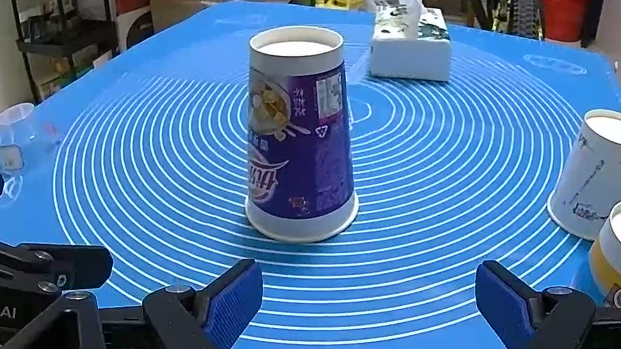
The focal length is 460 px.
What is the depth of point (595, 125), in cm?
28.7
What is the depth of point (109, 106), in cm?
44.0
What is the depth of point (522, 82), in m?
0.532
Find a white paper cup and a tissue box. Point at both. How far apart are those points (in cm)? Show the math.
White paper cup: at (600, 172), depth ≈ 28.4 cm
Tissue box: at (396, 56), depth ≈ 50.0 cm
Difference in the image plane ≈ 18.0 cm
Depth difference = 50.0 − 28.4 = 21.6 cm
Distance = √(difference in the image plane² + depth difference²) = √(18.0² + 21.6²) = 28.1 cm
